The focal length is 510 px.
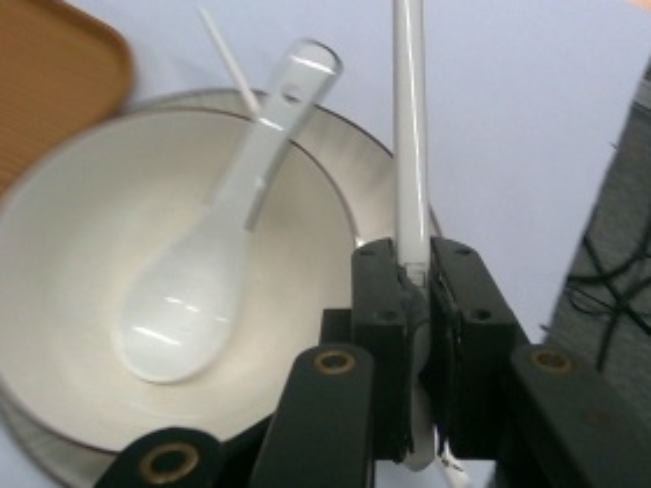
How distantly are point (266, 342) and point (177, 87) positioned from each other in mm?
154

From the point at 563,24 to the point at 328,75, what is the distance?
0.760 ft

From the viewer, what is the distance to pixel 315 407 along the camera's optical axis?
6.2 cm

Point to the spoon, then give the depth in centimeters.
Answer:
(212,254), 19.3 centimeters

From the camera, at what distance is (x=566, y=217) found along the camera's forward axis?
0.856 feet

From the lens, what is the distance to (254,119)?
17.7 cm

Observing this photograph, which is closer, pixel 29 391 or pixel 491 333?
pixel 491 333

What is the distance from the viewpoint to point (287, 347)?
0.203m

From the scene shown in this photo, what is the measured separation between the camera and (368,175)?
23.8 centimetres

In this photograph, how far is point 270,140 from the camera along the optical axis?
0.579ft

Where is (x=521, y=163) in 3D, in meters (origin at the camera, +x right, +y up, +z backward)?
(0.110, 0.045, -0.274)

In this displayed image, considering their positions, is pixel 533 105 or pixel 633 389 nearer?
pixel 533 105

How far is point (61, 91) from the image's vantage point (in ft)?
0.879

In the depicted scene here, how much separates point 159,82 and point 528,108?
20.9cm

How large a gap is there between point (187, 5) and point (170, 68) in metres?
0.048

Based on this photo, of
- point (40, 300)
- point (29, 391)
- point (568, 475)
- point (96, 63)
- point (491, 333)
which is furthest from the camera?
point (96, 63)

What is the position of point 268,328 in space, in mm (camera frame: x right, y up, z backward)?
(-23, -34, -207)

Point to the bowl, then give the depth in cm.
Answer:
(29, 324), 16.7 cm

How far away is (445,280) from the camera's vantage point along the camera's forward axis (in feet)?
0.289
